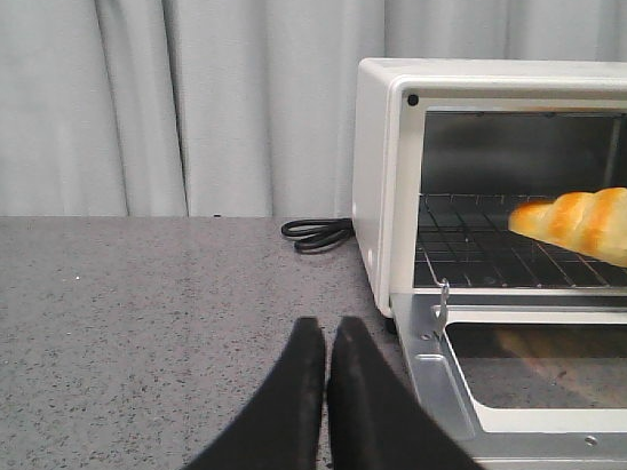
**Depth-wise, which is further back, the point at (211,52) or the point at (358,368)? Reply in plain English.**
The point at (211,52) is further.

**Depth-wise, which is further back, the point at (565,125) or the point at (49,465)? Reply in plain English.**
The point at (565,125) is further.

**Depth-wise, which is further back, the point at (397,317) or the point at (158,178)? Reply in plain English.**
The point at (158,178) is further.

